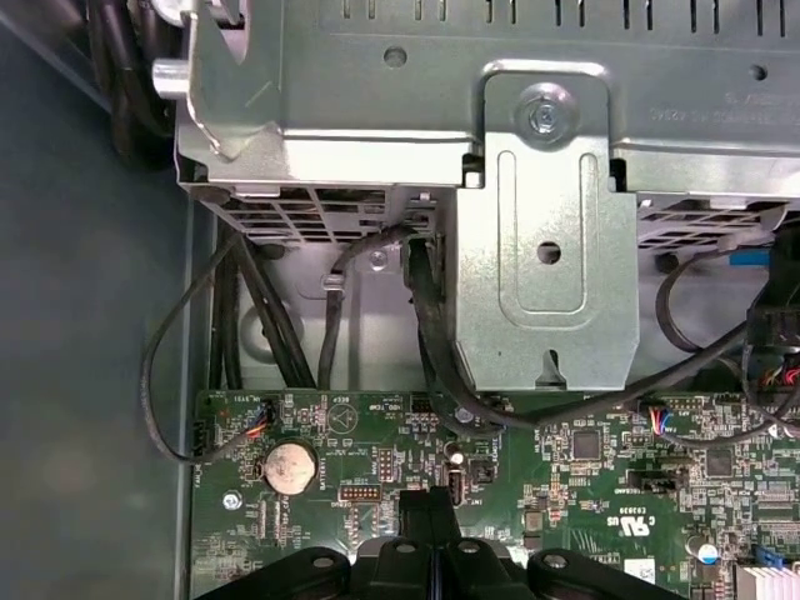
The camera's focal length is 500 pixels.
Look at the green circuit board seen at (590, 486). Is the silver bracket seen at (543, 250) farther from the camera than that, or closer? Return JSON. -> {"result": "closer"}
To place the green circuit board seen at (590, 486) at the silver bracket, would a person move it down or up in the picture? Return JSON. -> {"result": "up"}
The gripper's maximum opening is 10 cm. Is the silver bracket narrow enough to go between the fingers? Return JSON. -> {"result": true}
